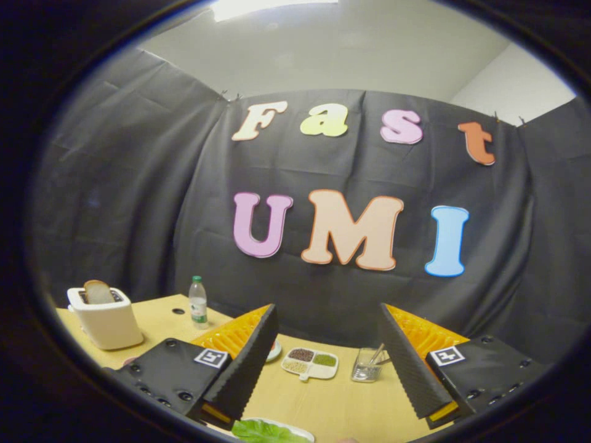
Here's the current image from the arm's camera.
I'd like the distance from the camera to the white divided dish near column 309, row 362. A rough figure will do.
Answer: 47 centimeters
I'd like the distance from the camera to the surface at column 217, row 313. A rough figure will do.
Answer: 77 centimeters
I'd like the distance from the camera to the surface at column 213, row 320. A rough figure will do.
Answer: 69 centimeters
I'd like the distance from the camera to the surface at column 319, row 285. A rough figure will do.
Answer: 68 centimeters
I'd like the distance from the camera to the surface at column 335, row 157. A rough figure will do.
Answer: 71 centimeters
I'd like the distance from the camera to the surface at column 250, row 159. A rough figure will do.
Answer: 86 centimeters
